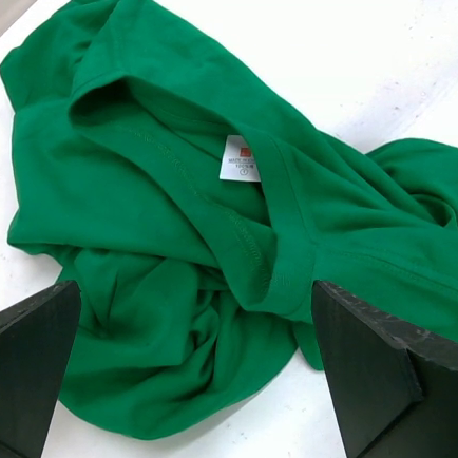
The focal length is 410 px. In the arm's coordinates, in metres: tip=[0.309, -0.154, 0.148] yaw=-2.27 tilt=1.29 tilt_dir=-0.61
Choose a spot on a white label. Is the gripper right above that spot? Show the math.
White label: at (240, 167)
Going straight down, the gripper lands at: (260, 340)
Error right in the picture ≈ -0.001 m
Error up in the picture ≈ 0.105 m
Picture right, in the arm's axes = (cos(yaw), sin(yaw)) = (cos(-2.27), sin(-2.27)) = (-0.644, -0.765)
Picture up, in the arm's axes = (-sin(yaw), cos(yaw)) = (0.765, -0.644)
Move = error right * picture right + error up * picture up = -0.001 * (-0.644, -0.765) + 0.105 * (0.765, -0.644) = (0.081, -0.067) m
New position = tip + move = (0.309, -0.154) + (0.081, -0.067) = (0.390, -0.221) m
Length of the move = sqrt(0.081^2 + (-0.067)^2) = 0.105 m
Lined up (within 0.02 m)? 0.105 >= 0.02, so no
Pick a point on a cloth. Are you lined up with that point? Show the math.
Cloth: at (195, 265)
Going straight down, the gripper lands at: (260, 340)
Error right in the picture ≈ -0.033 m
Error up in the picture ≈ 0.044 m
Picture right, in the arm's axes = (cos(yaw), sin(yaw)) = (cos(-2.27), sin(-2.27)) = (-0.644, -0.765)
Picture up, in the arm's axes = (-sin(yaw), cos(yaw)) = (0.765, -0.644)
Move = error right * picture right + error up * picture up = -0.033 * (-0.644, -0.765) + 0.044 * (0.765, -0.644) = (0.055, -0.003) m
New position = tip + move = (0.309, -0.154) + (0.055, -0.003) = (0.364, -0.157) m
Length of the move = sqrt(0.055^2 + (-0.003)^2) = 0.055 m
Lined up (within 0.02 m)? 0.055 >= 0.02, so no
